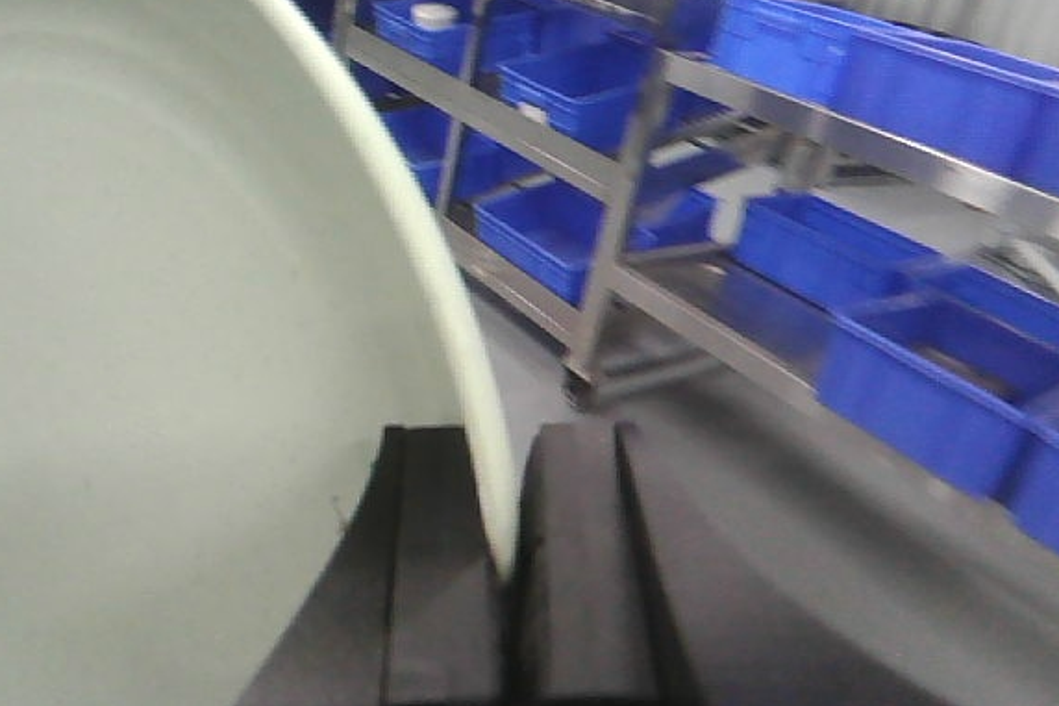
physical length of the blue bin at 826,252 ... 0.4 m
